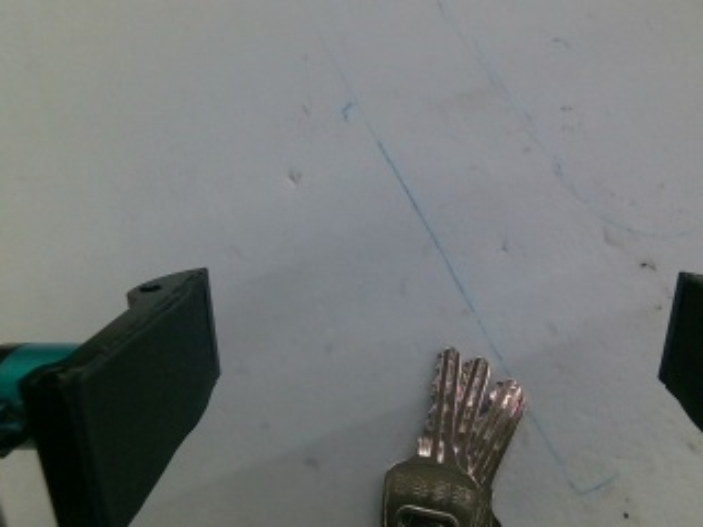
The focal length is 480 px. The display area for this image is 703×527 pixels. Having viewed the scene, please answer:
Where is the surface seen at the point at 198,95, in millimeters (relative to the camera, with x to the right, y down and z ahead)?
(-54, -60, 174)

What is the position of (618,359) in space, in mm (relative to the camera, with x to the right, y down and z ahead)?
(80, 29, 135)

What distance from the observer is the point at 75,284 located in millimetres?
148

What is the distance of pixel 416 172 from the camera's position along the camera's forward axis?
16.1 centimetres

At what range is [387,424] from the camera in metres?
0.130

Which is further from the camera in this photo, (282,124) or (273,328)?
(282,124)

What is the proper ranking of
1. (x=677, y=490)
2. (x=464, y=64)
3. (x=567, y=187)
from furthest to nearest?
(x=464, y=64), (x=567, y=187), (x=677, y=490)

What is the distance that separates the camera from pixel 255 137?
0.548ft

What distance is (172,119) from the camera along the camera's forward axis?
0.170 m

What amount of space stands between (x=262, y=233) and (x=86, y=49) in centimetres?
10.3

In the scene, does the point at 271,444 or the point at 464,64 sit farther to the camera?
the point at 464,64

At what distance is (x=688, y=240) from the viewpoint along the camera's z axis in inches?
5.88

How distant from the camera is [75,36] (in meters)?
0.185

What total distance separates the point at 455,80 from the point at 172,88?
0.104m

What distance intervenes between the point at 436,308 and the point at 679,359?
0.068m

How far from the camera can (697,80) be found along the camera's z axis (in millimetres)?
176

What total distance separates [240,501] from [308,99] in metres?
0.130

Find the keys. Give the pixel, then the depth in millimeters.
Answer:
[460, 438], 126 millimeters
